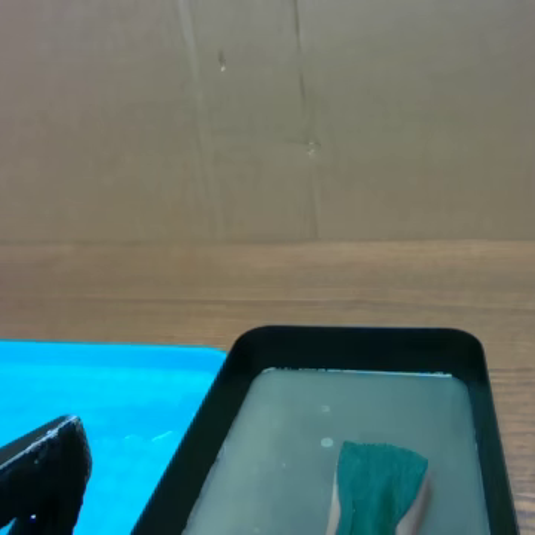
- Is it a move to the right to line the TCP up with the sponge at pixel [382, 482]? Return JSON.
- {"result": true}
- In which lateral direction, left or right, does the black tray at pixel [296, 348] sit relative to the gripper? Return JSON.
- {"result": "left"}
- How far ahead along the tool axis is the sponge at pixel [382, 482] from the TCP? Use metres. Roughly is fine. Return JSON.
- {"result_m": 0.13}
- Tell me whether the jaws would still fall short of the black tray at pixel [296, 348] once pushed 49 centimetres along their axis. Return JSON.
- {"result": false}
